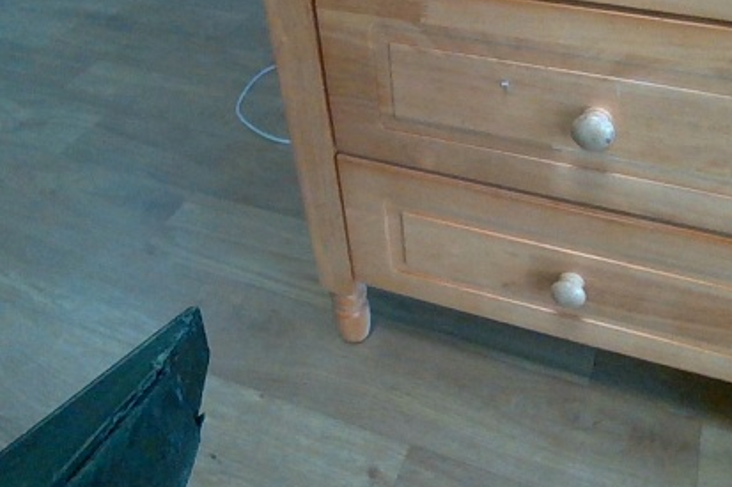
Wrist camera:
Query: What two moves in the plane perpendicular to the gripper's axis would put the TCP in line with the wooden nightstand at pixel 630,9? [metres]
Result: 0.103 metres to the right, 0.048 metres down.
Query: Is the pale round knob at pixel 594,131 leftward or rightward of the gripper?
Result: Right.
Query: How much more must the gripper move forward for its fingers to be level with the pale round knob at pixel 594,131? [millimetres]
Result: 298 millimetres.
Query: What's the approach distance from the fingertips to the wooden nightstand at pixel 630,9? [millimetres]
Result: 300 millimetres.
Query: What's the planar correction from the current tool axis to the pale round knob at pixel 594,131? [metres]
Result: 0.092 metres to the right, 0.121 metres down.
